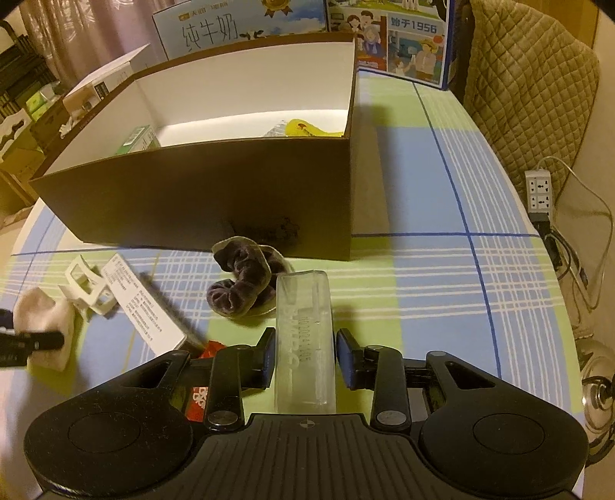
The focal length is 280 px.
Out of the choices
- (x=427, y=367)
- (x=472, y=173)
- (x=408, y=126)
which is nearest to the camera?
(x=427, y=367)

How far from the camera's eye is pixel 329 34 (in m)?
0.259

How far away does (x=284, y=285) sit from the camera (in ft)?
0.477

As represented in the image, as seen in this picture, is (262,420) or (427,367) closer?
(262,420)

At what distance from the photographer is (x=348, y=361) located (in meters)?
0.100

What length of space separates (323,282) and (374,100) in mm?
350

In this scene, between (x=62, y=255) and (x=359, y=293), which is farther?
(x=62, y=255)

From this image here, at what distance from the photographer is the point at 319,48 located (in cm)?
27.7

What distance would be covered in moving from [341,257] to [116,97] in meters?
0.396

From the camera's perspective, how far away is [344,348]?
0.368ft

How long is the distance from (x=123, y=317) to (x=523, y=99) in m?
0.793

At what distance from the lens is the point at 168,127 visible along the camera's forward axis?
402mm

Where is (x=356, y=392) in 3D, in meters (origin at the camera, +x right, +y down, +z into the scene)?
(0.031, 0.081, 0.170)

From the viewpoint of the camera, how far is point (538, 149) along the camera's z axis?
498 mm

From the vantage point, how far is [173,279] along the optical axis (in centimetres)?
24.8

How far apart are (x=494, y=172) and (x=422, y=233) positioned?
0.142 metres

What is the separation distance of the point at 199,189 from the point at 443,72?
1.400 feet

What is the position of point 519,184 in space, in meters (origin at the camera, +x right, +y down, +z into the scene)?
(0.579, -0.221, 0.604)

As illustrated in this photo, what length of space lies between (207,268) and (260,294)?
75 mm

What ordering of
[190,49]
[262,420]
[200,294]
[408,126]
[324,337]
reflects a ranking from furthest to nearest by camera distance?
[190,49] → [408,126] → [200,294] → [324,337] → [262,420]

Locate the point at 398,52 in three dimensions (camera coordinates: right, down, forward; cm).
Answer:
(15.2, -35.5, 36.4)

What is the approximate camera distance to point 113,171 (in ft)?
0.569

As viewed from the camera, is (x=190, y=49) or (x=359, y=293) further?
(x=190, y=49)
